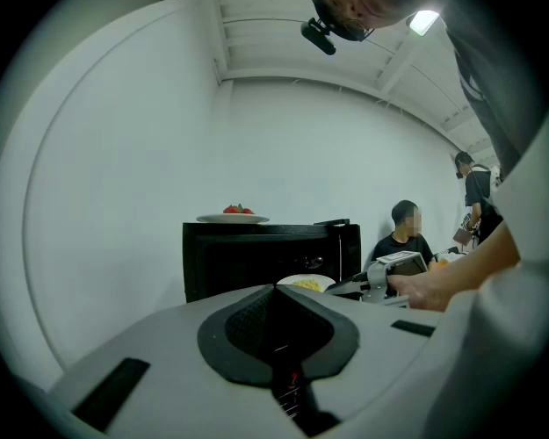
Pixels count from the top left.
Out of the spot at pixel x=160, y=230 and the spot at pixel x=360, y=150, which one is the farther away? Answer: the spot at pixel x=360, y=150
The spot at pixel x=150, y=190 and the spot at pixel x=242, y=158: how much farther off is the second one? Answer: ~54.8 centimetres
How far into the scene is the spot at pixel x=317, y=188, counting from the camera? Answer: ~103.3 centimetres
